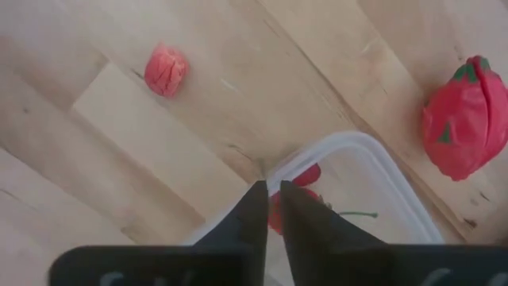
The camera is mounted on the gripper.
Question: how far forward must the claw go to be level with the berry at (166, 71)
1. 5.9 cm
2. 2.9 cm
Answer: 1

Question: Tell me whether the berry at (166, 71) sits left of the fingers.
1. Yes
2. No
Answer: 1

